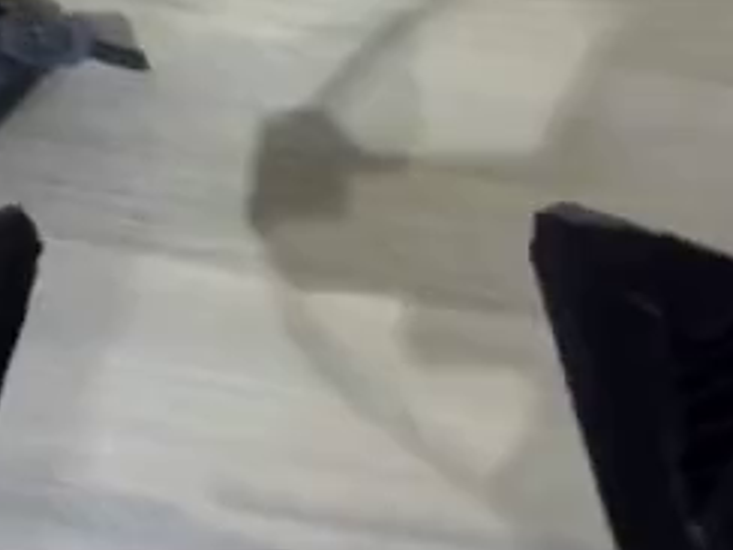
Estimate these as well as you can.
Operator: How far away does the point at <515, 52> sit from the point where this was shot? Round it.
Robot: 37 cm
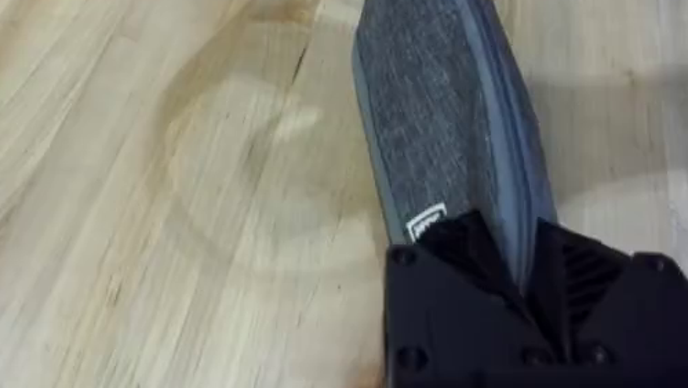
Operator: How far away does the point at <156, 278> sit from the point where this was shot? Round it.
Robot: 28 cm
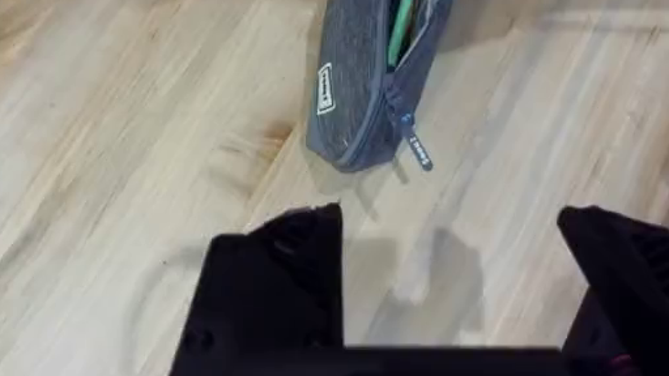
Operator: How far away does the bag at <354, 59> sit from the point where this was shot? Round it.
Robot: 34 cm
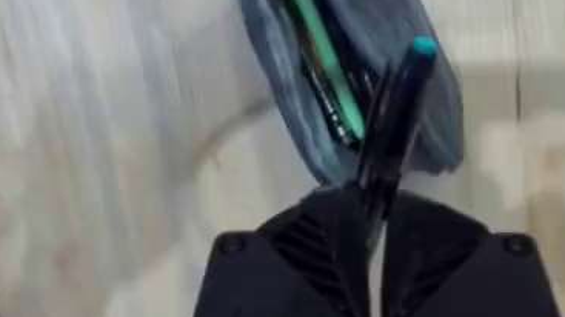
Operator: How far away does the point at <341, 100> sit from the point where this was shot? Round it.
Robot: 35 cm
